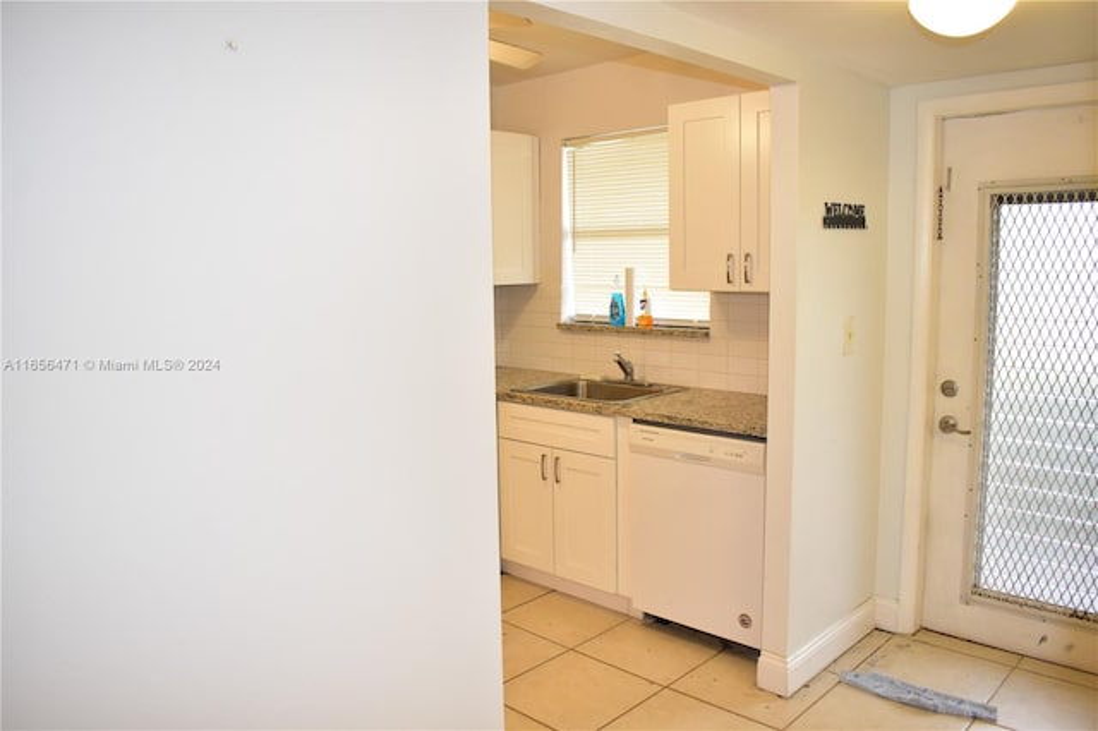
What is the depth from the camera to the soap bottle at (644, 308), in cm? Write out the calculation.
Edges: (645, 287), (645, 328)
Physical size across the view ≈ 20.5 cm
Apparent size = 328 - 287 = 41 px
Focal length ≈ 840 px
Depth = focal length × physical size / apparent size = 840 × 20.5 / 41 = 420.0 cm
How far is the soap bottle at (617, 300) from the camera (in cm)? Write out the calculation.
Edges: (616, 275), (616, 326)
Physical size across the view ≈ 26.5 cm
Apparent size = 326 - 275 = 51 px
Depth = focal length × physical size / apparent size = 840 × 26.5 / 51 = 436.5 cm
